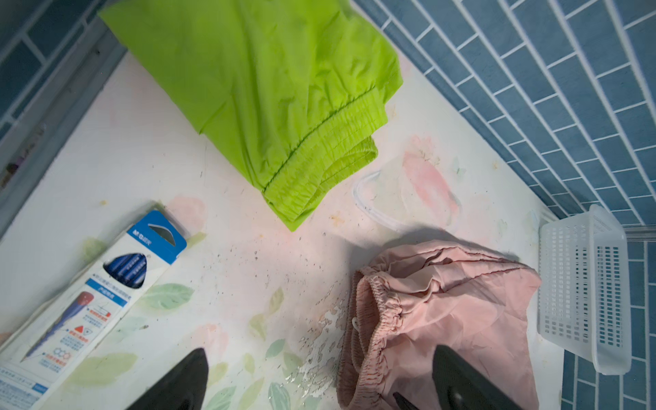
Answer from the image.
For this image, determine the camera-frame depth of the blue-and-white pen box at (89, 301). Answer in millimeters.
198 millimeters.
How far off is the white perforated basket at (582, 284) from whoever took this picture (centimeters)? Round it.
52 centimeters.
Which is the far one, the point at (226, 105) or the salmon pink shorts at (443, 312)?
The salmon pink shorts at (443, 312).
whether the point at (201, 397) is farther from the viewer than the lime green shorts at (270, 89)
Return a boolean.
False
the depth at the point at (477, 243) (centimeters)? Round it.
50 centimeters.
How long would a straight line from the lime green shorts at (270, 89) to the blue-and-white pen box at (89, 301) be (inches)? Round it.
10 inches.
